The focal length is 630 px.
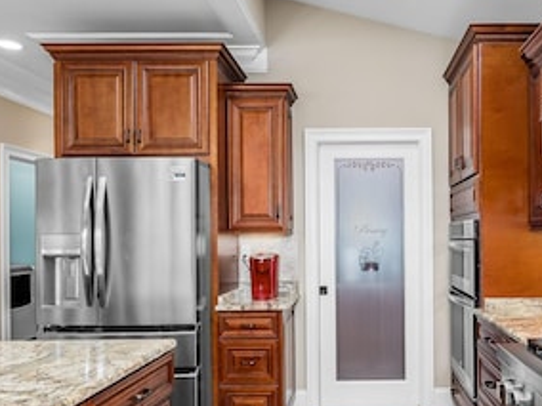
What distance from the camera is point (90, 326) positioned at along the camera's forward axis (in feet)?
12.0

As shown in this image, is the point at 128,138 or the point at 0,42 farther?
the point at 0,42

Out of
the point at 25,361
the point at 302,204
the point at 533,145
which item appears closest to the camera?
the point at 25,361

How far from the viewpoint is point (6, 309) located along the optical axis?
17.6ft

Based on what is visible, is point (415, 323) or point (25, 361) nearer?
point (25, 361)

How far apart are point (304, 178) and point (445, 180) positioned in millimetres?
1015

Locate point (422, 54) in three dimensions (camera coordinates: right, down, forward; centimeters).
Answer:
(111, -107, 456)

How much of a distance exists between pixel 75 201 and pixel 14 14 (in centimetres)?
131

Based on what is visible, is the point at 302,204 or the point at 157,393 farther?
the point at 302,204

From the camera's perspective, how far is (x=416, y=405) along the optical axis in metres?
4.45

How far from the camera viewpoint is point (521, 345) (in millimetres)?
2290

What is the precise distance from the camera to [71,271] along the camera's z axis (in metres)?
3.69

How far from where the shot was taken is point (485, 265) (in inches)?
129

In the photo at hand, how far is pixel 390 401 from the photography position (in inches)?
177

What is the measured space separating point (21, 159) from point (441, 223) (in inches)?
143

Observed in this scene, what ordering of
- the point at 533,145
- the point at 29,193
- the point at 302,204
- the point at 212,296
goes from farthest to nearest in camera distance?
the point at 29,193 → the point at 302,204 → the point at 212,296 → the point at 533,145

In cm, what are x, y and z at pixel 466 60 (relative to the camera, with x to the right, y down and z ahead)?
(114, -82, 362)

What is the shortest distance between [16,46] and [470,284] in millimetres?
3539

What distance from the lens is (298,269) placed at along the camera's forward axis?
457 centimetres

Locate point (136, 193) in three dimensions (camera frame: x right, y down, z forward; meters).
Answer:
(-0.73, -0.04, 3.67)

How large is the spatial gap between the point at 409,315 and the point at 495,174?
1.56 m

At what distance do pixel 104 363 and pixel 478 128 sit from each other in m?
2.27

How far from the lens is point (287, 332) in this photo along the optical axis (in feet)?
13.4
